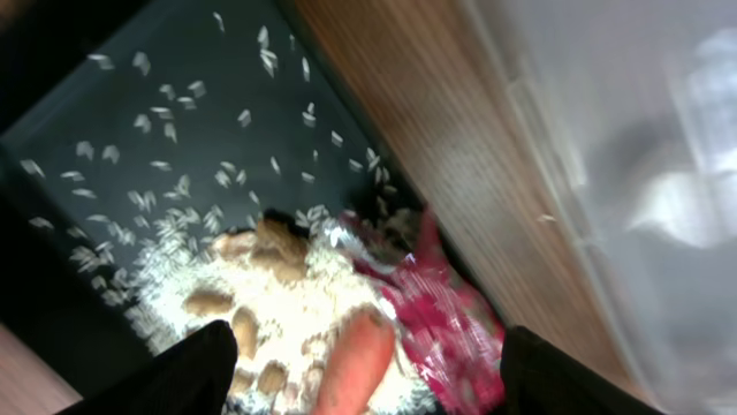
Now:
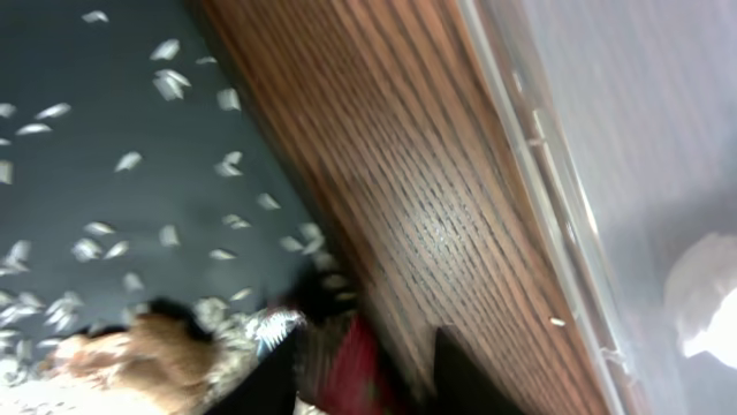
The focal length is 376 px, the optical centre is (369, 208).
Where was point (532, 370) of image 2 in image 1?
[529, 252]
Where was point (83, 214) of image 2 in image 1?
[218, 155]
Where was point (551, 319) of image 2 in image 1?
[542, 215]
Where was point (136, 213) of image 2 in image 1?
[251, 153]
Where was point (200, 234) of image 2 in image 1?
[293, 164]
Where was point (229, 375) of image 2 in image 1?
[319, 260]
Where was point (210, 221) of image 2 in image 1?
[298, 155]
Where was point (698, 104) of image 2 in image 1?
[659, 41]
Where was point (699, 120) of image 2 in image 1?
[660, 54]
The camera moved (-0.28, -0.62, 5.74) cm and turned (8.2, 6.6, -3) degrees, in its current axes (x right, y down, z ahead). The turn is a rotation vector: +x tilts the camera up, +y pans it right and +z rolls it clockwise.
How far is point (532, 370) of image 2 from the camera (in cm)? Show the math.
In image 1: (529, 252)
Lens distortion: small
With the camera's turn undone = (529, 252) rotated by (-8.2, -6.6, 3) degrees = (480, 312)
Disparity in y = 312 - 370 = -58 px
Pixels from centre = 312 - 208 = 104 px
Depth = (focal length * move down - pixels from centre * move ahead) / disparity = (376 * (-0.62) - 104 * 5.74) / (-58) = (-233.12 - 596.96) / (-58) = -830.08 / (-58) = 14.3 cm
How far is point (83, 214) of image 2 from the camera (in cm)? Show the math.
In image 1: (218, 155)
Lens distortion: small
With the camera's turn undone = (218, 155) rotated by (-8.2, -6.6, 3) degrees = (169, 198)
Disparity in x = 169 - 83 = 86 px
Pixels from centre = 169 - 369 = -200 px
Depth = (focal length * move right - pixels from centre * move ahead) / disparity = (376 * (-0.28) - (-200) * 5.74) / 86 = (-105.28 - (-1148)) / 86 = 1042.72 / 86 = 12.1 cm
